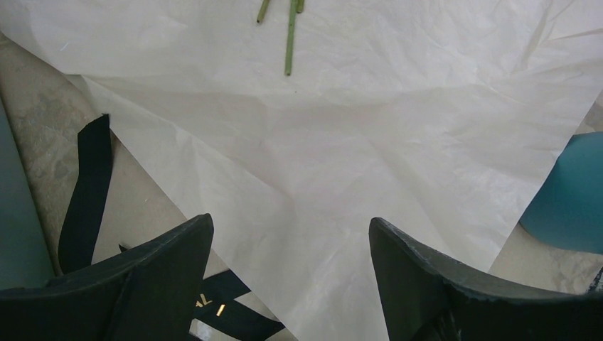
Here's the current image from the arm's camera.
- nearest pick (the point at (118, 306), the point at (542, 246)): point at (118, 306)
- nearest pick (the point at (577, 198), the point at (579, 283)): point at (577, 198)
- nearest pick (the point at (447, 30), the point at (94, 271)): point at (94, 271)
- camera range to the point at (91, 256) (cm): 25.0
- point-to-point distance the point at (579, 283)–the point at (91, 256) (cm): 43.0
